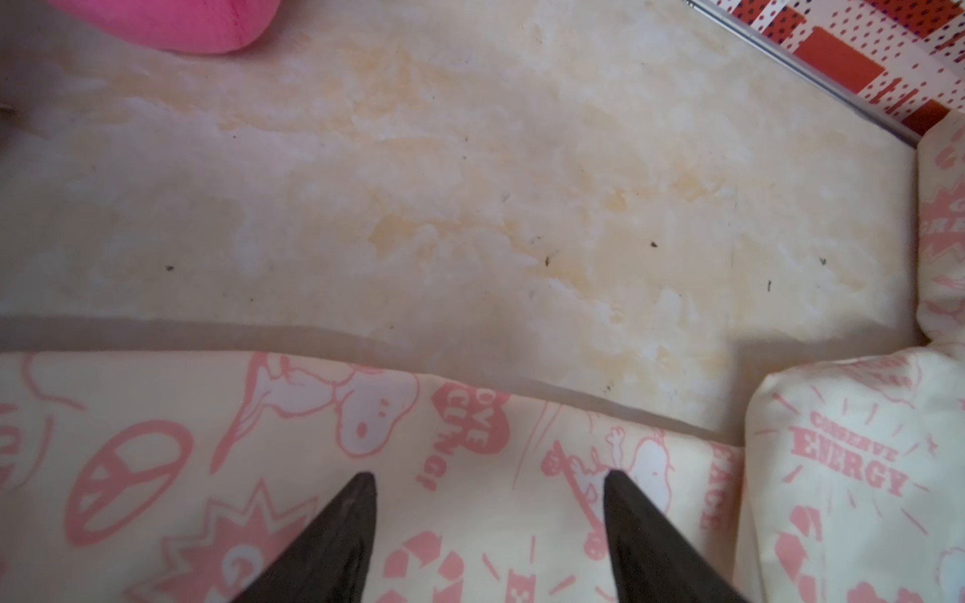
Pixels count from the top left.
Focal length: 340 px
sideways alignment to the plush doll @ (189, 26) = 4.2 in left.
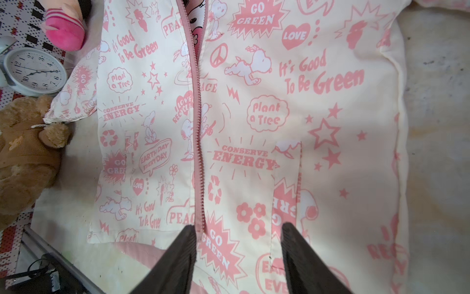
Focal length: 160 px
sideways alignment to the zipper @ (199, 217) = 1.7 in left.
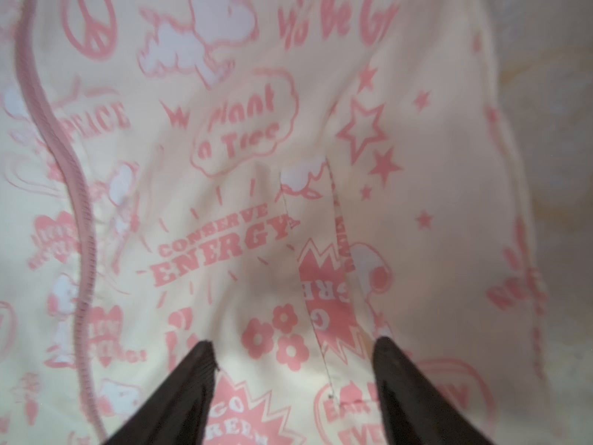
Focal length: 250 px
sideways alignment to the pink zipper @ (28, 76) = 5.8 in left.
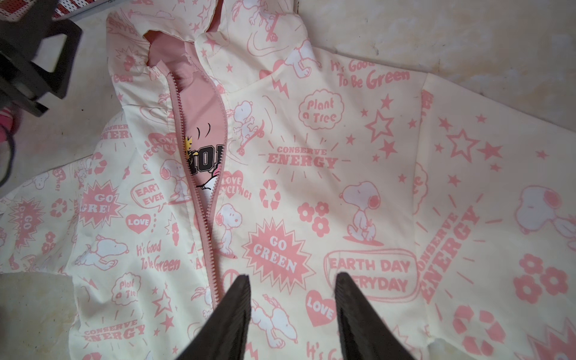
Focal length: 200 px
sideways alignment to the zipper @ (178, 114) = 5.7 in left.
